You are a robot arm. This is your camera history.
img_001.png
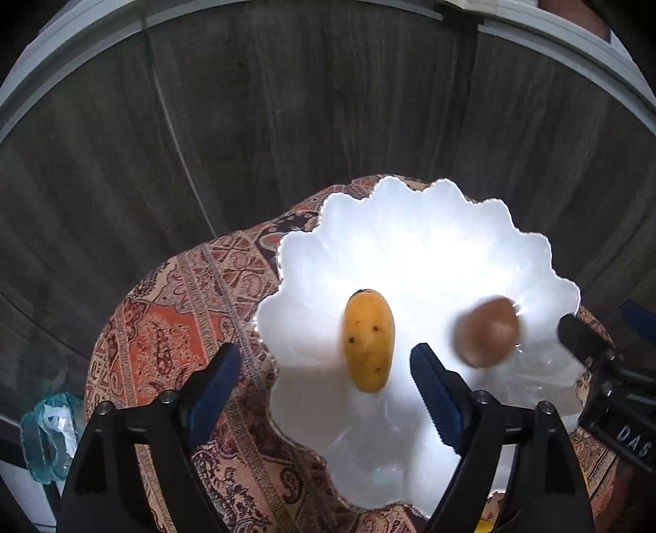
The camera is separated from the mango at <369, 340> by 162 mm.
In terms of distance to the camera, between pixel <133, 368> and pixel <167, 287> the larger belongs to pixel <167, 287>.
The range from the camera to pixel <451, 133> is 376 mm.
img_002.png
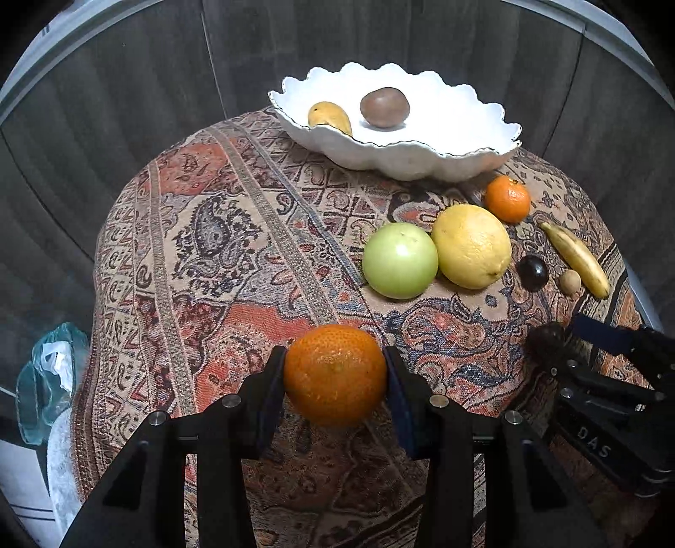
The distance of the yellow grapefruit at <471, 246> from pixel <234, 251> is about 166 mm.
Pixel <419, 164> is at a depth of 173 mm.
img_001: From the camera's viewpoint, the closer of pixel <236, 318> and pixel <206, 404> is pixel <206, 404>.
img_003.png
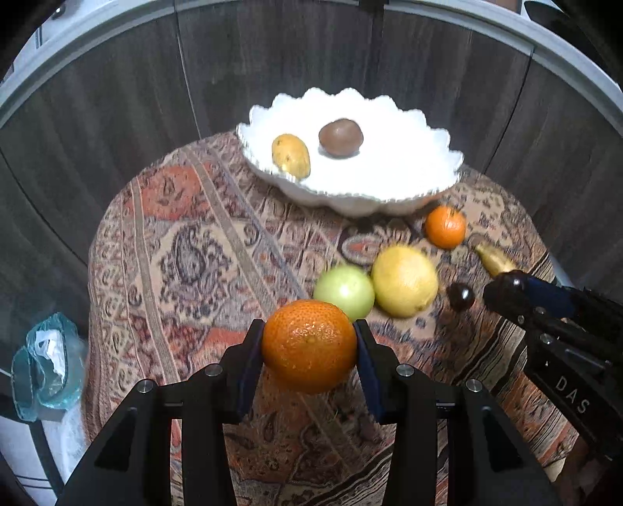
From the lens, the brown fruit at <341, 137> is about 285 mm away.
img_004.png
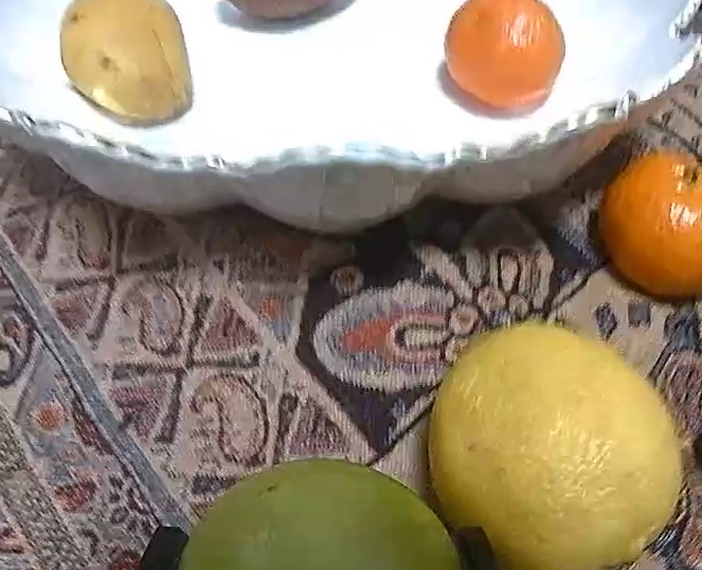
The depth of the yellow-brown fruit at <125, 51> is 210 mm.
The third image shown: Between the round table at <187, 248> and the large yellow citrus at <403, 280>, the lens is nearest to the large yellow citrus.
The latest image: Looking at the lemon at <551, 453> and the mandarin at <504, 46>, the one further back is the mandarin.
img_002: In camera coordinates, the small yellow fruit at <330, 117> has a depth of 231 mm.
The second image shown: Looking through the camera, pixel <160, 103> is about 274 mm away.
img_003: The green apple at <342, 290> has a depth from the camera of 169 mm.
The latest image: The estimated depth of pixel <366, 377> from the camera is 178 mm.
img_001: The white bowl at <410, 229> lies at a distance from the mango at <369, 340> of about 131 mm.
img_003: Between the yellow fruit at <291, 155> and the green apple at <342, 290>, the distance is 178 mm.
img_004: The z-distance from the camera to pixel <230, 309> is 189 mm.
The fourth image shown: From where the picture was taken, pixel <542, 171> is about 171 mm away.
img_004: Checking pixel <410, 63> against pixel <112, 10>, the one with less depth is pixel <112, 10>.
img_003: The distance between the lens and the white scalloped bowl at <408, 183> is 284 mm.
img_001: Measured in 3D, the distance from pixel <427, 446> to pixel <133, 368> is 275 mm.
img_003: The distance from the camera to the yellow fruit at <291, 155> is 260 mm.
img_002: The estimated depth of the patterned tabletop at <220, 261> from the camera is 183 mm.
